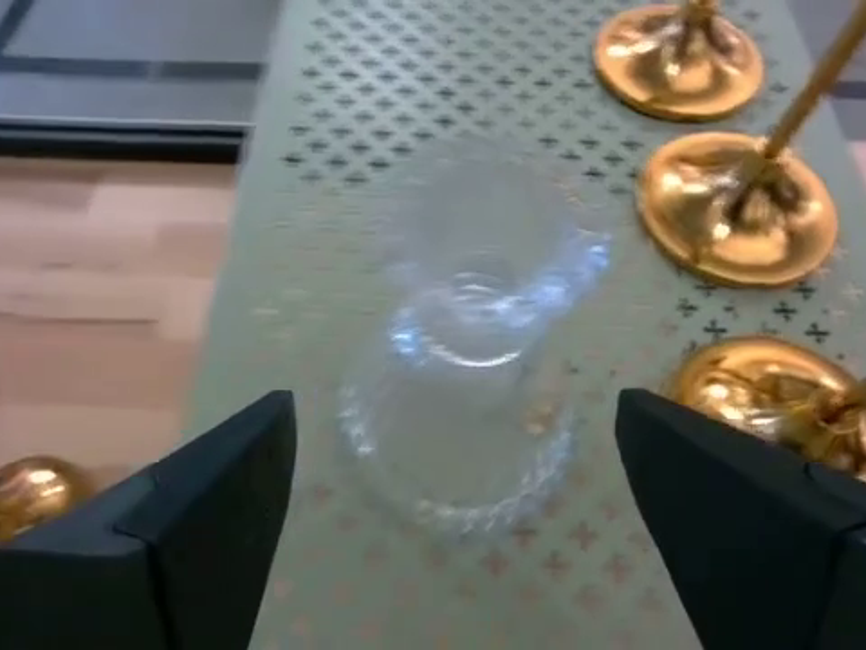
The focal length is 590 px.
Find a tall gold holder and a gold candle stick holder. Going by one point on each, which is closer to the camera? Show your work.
Tall gold holder: at (737, 208), depth ≈ 19.5 cm
Gold candle stick holder: at (677, 56), depth ≈ 23.3 cm
Depths: 19.5 < 23.3
Closer: tall gold holder
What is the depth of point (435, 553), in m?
0.155
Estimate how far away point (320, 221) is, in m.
0.206
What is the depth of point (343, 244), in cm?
20.2
